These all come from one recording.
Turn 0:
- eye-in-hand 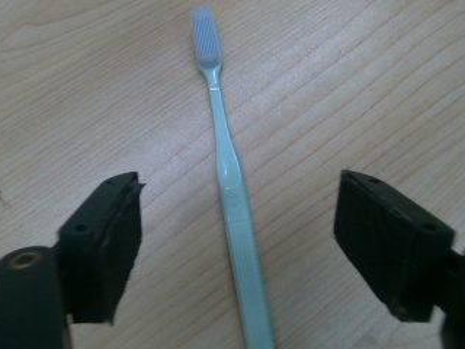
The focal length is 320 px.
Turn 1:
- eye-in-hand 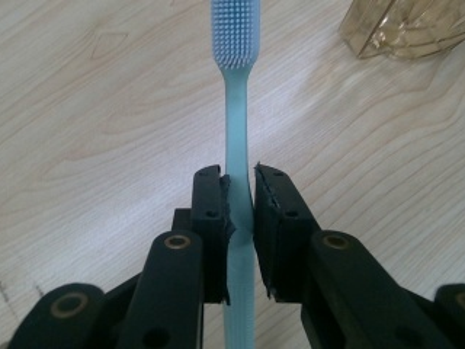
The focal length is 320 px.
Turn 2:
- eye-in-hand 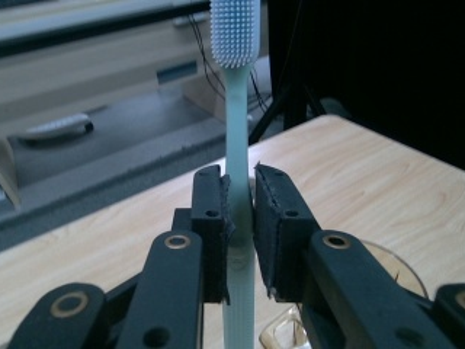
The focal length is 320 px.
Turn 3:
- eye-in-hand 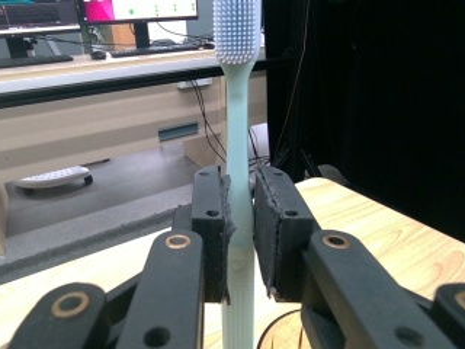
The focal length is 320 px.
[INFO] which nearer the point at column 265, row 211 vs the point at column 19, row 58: the point at column 265, row 211
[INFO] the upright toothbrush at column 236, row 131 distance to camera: 103 mm
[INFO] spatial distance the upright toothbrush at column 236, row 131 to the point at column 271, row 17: 1343 mm
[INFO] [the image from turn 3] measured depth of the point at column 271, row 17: 1285 mm
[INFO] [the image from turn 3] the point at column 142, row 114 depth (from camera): 1432 mm
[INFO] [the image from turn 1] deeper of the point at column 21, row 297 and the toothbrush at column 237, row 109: the point at column 21, row 297
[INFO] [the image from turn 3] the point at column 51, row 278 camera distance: 361 mm
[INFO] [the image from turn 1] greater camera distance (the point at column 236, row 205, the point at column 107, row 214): the point at column 107, row 214
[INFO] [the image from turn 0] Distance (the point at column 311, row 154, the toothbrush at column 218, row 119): 49 mm
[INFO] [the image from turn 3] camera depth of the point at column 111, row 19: 1556 mm
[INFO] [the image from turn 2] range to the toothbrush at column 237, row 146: 104 mm
